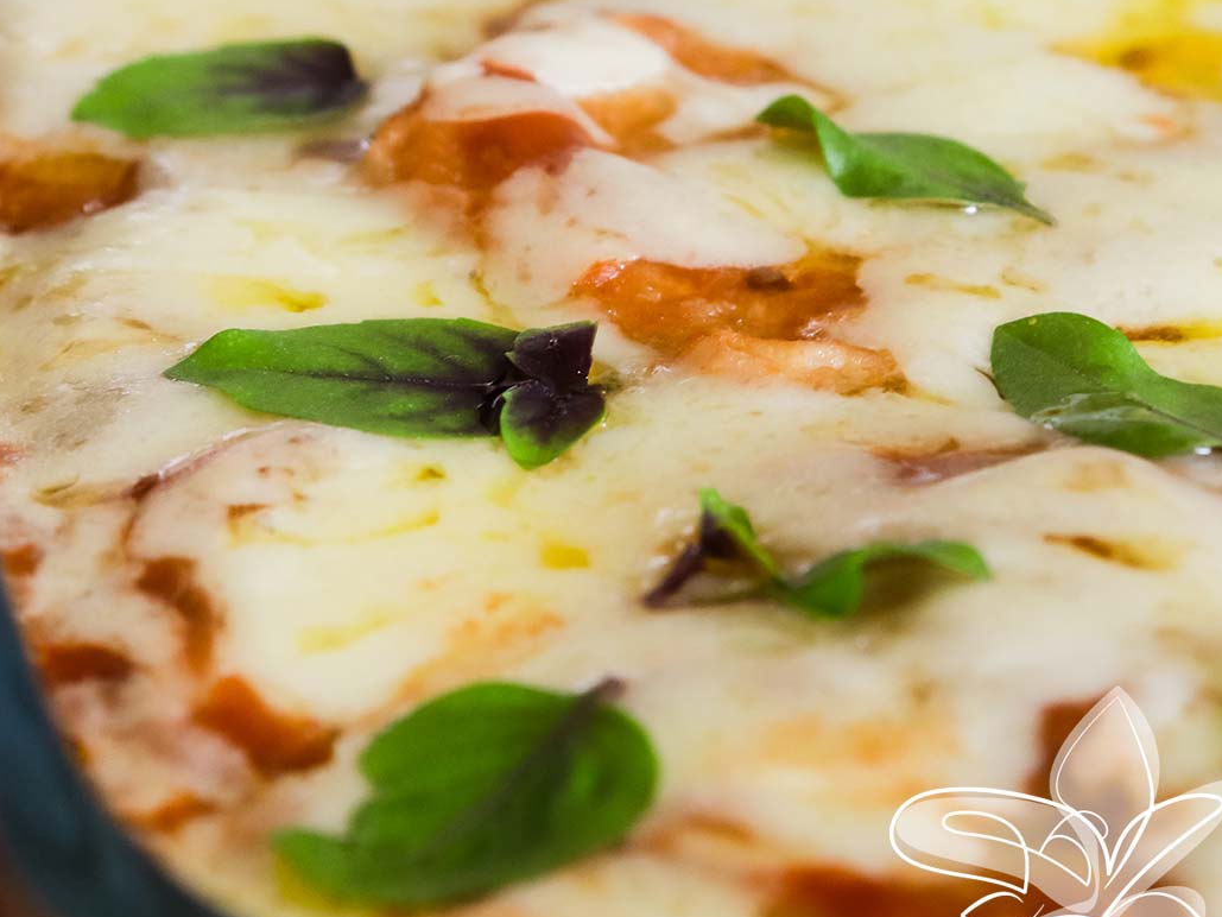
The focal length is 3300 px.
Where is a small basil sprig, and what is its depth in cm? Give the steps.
Location: (413, 377)
Edges: (170, 368), (601, 394)
Apparent span = sqrt((601 - 170)**2 + (394 - 368)**2) = 432 px
Actual span ~ 4.0 cm
Distance = focal length * actual span / apparent span = 3300 * 4.0 / 432 = 30.6 cm
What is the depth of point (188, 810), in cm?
27.0
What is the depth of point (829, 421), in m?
0.311
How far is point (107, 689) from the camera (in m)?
0.280
